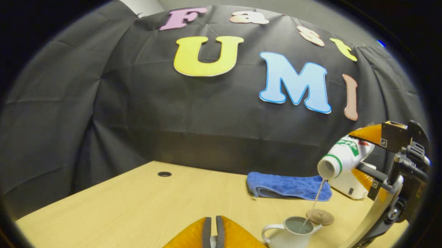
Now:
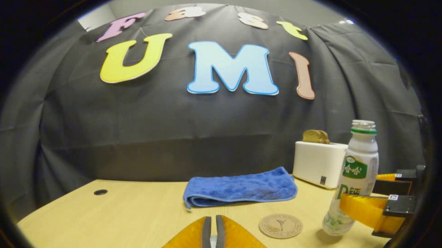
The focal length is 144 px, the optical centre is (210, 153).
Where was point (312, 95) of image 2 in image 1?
[355, 117]
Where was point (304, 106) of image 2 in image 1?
[348, 126]
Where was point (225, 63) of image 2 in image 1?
[291, 78]
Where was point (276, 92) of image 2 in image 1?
[329, 111]
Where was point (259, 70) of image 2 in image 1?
[318, 89]
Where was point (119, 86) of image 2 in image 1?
[195, 80]
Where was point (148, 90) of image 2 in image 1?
[221, 89]
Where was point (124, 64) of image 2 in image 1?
[200, 59]
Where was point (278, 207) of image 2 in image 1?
[317, 205]
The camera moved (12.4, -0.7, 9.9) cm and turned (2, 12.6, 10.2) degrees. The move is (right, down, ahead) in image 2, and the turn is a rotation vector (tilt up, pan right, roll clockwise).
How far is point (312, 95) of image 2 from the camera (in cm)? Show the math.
Same point in image 1: (355, 117)
Lens distortion: too large to triangulate
Estimated depth ≈ 54.6 cm
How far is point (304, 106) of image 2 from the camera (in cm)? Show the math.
Same point in image 1: (348, 126)
Lens distortion: too large to triangulate
Estimated depth ≈ 55.2 cm
